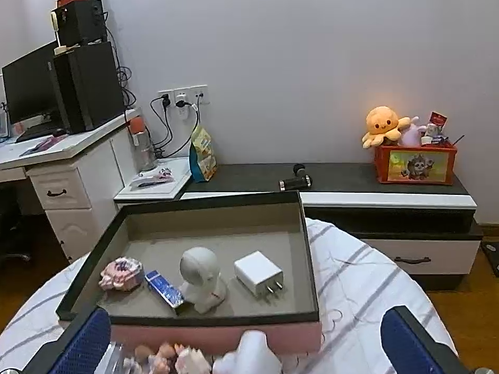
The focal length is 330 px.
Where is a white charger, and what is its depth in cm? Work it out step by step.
Location: (259, 271)
Endpoints: (243, 257), (277, 291)
Span in the image = √((277 − 243)² + (291 − 257)²) = 48 px
True span ≈ 5.8 cm
Distance from the camera = focal length × true span ÷ span in the image = 330 × 5.8 ÷ 48 = 39.9 cm
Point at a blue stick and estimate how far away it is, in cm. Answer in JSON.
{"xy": [166, 291], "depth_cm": 37.3}
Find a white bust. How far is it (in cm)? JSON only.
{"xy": [248, 365], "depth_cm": 24.9}
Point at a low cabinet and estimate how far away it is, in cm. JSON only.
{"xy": [386, 198], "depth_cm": 110.1}
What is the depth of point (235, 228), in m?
0.493
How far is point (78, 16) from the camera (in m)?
1.021
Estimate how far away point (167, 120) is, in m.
1.478
